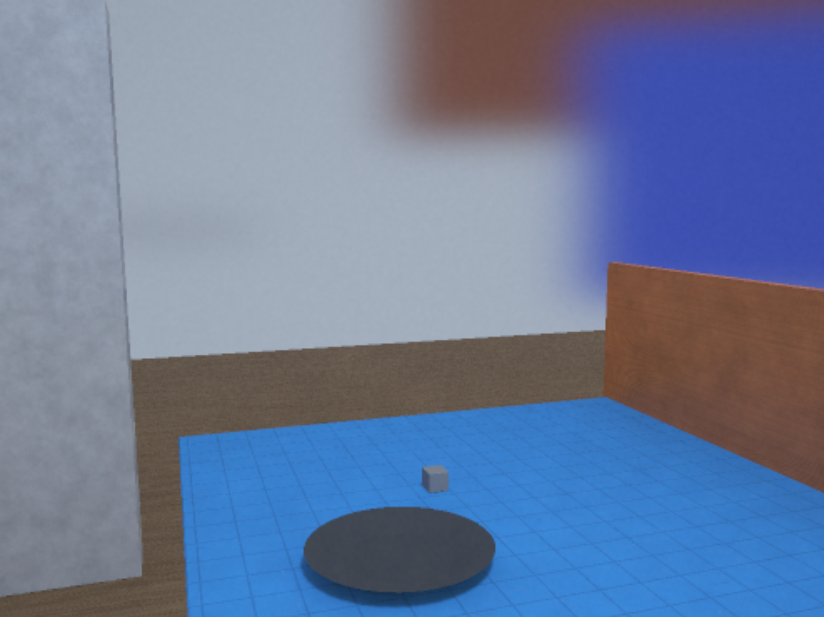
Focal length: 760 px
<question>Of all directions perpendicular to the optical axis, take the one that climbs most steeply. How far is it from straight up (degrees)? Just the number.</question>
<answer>8</answer>
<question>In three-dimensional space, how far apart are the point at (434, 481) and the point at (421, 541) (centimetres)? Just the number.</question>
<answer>16.4</answer>
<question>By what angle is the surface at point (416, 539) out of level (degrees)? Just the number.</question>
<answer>2</answer>
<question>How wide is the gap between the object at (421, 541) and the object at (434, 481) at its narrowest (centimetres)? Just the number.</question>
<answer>9.5</answer>
